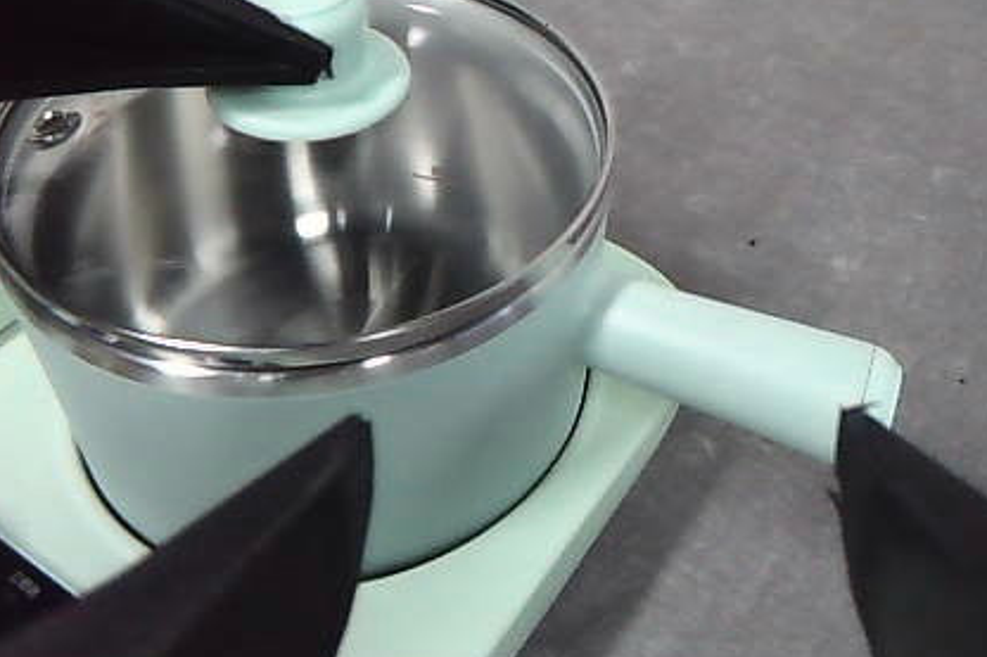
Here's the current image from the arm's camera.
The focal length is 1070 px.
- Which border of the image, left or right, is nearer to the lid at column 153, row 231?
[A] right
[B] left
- [B] left
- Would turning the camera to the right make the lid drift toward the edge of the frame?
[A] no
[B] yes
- [B] yes
